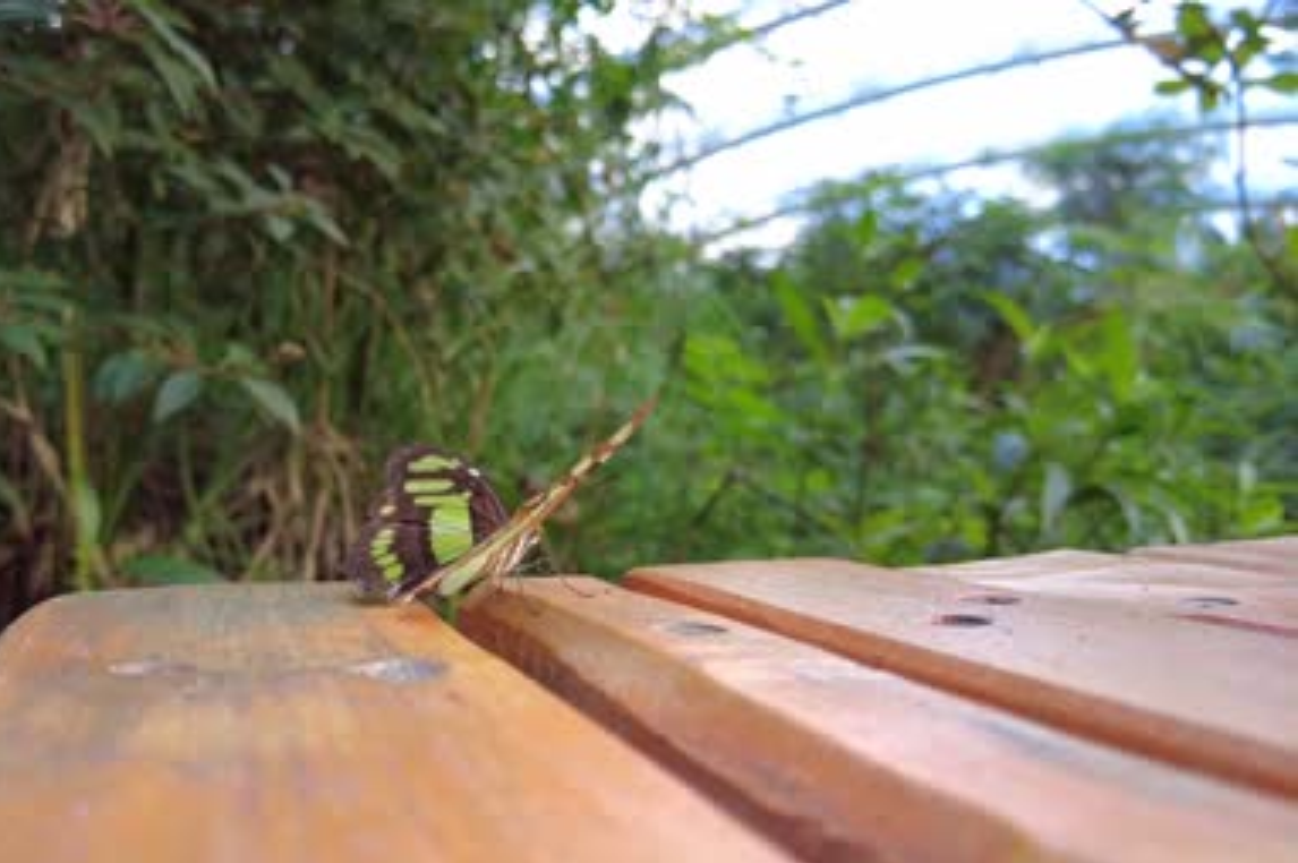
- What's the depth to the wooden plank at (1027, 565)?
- 0.545 metres
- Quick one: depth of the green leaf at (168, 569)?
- 0.764 metres
